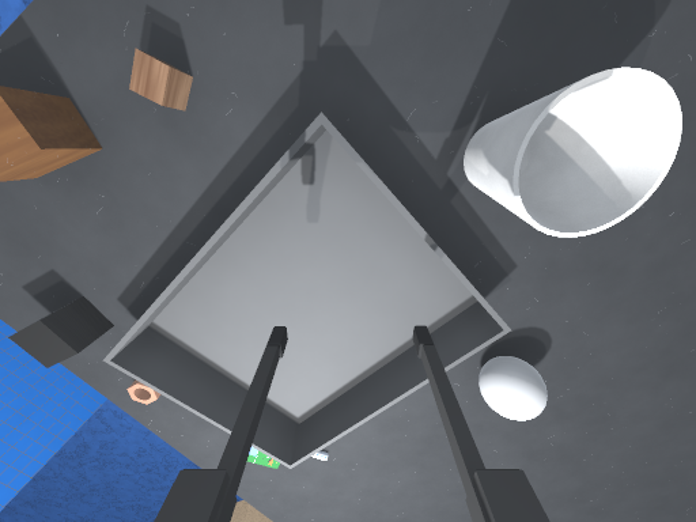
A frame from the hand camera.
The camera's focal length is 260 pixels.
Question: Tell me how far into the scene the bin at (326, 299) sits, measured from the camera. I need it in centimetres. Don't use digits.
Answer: twenty-nine centimetres

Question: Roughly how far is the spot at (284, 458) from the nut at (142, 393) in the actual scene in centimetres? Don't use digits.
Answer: twenty centimetres

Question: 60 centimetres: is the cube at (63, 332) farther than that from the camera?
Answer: no

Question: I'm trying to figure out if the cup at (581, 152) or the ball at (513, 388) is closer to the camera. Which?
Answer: the cup

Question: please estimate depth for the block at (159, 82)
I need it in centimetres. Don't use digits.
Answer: nineteen centimetres

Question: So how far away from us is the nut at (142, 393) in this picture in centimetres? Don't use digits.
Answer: thirty-four centimetres

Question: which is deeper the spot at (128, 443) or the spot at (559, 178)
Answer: the spot at (128, 443)

